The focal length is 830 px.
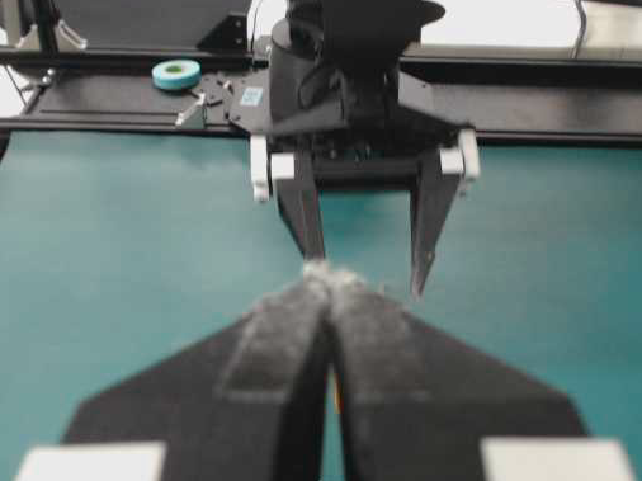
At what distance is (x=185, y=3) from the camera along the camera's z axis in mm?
1277

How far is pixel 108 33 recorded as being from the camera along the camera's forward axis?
1.174m

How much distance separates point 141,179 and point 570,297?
0.341 m

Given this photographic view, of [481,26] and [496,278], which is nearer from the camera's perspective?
[496,278]

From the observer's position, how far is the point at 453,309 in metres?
0.531

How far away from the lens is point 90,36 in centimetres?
115.9

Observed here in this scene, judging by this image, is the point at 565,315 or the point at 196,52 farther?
the point at 196,52

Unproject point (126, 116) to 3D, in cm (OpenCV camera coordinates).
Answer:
(-16.9, -10.8, 72.2)

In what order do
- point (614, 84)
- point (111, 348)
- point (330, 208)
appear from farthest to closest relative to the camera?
point (614, 84) > point (330, 208) > point (111, 348)

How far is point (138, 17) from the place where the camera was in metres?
1.225

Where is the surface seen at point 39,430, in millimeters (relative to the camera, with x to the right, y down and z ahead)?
(-151, 102, 442)

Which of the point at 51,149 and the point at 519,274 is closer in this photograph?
the point at 519,274

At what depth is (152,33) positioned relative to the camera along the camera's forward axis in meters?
1.178

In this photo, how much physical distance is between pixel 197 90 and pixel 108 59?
98mm

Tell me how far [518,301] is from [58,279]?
305 mm

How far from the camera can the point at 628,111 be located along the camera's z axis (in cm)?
73.5

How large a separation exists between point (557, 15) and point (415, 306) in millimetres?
541

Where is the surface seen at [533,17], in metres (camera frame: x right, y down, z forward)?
(0.239, -0.251, 0.930)

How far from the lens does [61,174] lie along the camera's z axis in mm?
664

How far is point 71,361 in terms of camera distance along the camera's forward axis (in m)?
0.489

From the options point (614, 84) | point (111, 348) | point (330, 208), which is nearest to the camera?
point (111, 348)

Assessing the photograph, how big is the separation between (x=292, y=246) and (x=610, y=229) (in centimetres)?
23.8
